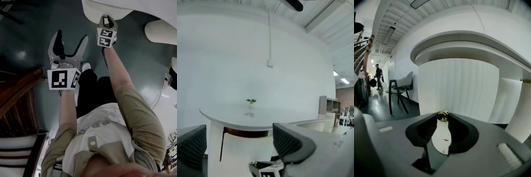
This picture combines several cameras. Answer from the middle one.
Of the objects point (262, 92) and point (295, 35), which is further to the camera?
point (295, 35)

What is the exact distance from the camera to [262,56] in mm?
1006

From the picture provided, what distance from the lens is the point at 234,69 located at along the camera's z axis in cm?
82.7

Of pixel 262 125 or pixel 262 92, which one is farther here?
pixel 262 92

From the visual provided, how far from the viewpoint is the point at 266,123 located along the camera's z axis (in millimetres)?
330

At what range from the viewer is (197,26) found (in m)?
0.632

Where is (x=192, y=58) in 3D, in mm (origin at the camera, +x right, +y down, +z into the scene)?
(-806, -361, 611)

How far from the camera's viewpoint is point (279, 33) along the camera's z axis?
1.205 meters

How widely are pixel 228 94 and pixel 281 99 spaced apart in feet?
2.157

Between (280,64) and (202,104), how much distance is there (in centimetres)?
109.8

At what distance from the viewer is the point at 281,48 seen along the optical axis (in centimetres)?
116.1

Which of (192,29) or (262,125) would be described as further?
(192,29)

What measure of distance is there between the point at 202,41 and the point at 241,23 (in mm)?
634

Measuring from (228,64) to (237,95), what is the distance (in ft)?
1.243

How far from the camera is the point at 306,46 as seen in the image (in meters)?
1.465

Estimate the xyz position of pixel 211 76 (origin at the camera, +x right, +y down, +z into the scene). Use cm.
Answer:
(-56.6, -13.6, 70.6)

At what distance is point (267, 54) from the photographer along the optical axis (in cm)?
103.6

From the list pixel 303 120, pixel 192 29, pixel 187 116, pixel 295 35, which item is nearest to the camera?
pixel 303 120

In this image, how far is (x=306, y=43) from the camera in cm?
149.3

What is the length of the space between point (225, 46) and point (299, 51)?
119.2 cm

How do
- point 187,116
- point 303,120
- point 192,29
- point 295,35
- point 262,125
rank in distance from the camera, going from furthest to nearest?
point 295,35 → point 192,29 → point 187,116 → point 303,120 → point 262,125

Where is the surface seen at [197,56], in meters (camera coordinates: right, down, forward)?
(-0.753, -0.380, 0.639)

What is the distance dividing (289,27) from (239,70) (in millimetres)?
1360
